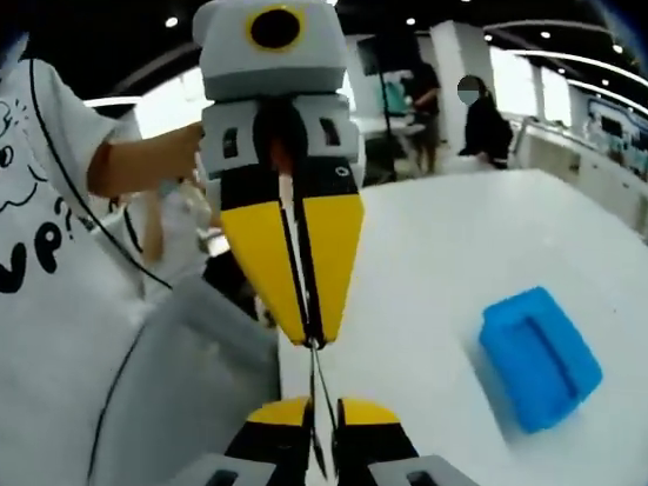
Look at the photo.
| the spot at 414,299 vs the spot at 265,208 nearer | spot at 265,208 |
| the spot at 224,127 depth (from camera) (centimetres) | 11.5 |
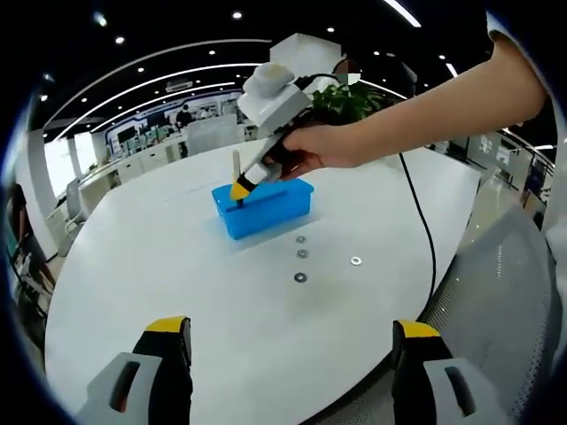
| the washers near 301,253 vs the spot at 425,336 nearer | spot at 425,336 |
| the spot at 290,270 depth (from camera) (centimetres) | 25.0 |
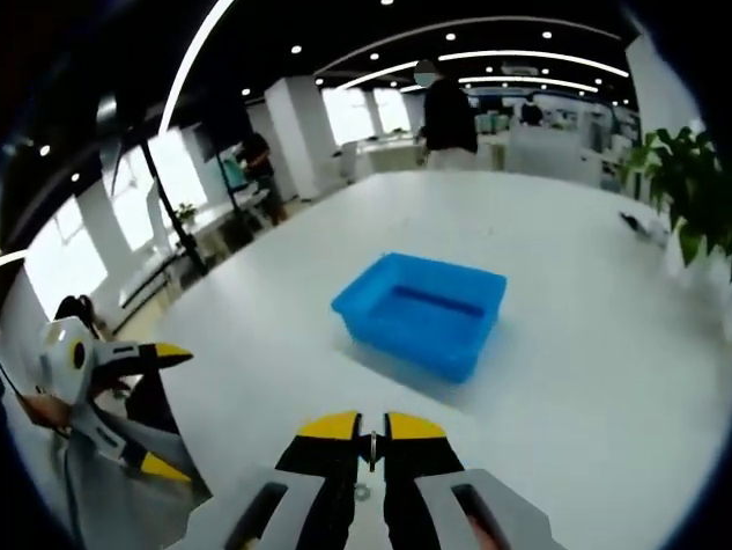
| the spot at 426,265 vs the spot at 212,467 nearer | spot at 212,467 |
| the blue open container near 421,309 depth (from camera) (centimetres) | 30.8 |
